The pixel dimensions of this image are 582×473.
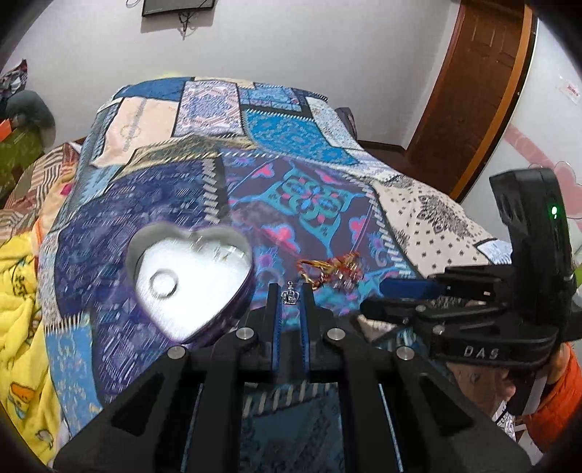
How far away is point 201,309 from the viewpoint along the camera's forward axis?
0.13 metres

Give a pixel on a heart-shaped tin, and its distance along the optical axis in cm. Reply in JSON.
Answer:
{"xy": [189, 280], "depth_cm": 14.5}

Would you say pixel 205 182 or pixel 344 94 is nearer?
pixel 205 182

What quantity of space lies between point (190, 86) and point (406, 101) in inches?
73.38

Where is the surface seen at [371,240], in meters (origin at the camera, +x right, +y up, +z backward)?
(0.093, -0.007, -0.253)

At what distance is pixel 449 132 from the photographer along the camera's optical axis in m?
1.40

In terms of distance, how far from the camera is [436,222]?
26.3 centimetres

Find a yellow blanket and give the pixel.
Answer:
(18, 291)

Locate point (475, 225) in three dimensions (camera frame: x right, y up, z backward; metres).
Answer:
(0.320, 0.016, -0.292)

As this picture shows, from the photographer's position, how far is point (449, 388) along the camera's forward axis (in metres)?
0.04

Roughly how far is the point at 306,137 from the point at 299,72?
1.02 m

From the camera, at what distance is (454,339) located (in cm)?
8.0

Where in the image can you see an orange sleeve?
(560, 411)

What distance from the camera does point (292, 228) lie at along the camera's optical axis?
0.22 meters

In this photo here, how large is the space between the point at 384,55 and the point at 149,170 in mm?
1808

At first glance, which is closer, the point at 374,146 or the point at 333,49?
the point at 333,49

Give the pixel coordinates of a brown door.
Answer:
[473, 84]

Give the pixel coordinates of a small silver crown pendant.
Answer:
(290, 297)

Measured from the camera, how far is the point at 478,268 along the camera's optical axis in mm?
145

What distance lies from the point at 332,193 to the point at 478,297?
0.655ft

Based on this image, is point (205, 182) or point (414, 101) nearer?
point (205, 182)

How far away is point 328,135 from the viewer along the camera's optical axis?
0.59 meters
